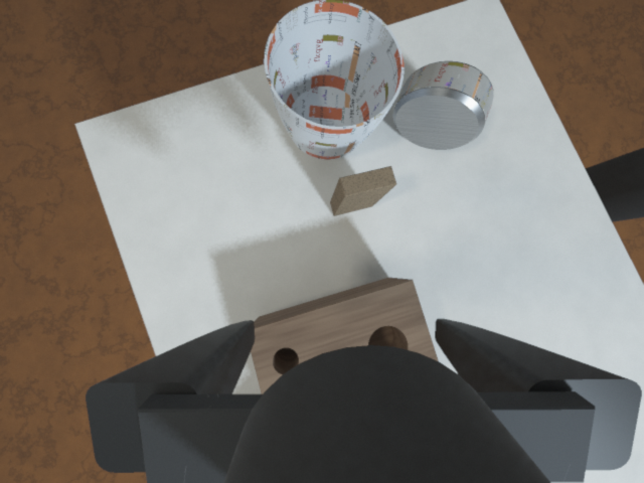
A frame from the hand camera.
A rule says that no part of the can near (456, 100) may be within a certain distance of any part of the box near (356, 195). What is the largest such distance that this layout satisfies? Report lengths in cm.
7.3

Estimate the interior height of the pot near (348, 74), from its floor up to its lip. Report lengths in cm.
8.1

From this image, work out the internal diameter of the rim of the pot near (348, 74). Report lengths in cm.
10.8

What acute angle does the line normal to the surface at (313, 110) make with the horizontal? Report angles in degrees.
90

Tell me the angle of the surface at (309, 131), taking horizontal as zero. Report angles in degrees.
86

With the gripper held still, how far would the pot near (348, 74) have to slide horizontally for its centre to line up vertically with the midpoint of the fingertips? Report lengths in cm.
19.4

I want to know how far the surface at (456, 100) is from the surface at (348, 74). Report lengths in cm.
11.8

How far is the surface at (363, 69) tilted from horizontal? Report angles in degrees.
80

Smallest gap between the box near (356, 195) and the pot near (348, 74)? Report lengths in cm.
3.4

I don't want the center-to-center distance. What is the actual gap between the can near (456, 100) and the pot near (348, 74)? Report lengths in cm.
1.2

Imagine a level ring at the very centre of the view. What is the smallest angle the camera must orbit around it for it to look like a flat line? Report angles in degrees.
83

